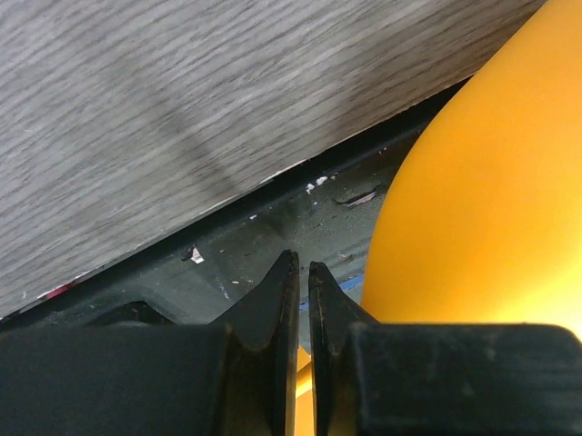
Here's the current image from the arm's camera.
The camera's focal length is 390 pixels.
Tell which is farther away: pixel (x=258, y=105) or pixel (x=117, y=351). Format: JSON
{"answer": "pixel (x=258, y=105)"}
Which is at less depth: pixel (x=368, y=115) or pixel (x=92, y=66)? Format: JSON
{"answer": "pixel (x=92, y=66)"}
What depth would a depth sensor at the camera report for pixel (x=132, y=192) (m)? Format: JSON
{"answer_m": 0.132}
Say the depth of pixel (x=139, y=149). Answer in m. Format: JSON
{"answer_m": 0.123}
From this vantage point, how far off is pixel (x=72, y=233) (m)? Format: JSON
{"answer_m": 0.140}
Give me the direct distance from pixel (x=72, y=233) to pixel (x=92, y=66). Answer in m. Format: JSON
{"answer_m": 0.062}
need distance pixel (x=139, y=149) to pixel (x=258, y=105)
Answer in m. Format: JSON
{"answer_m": 0.039}
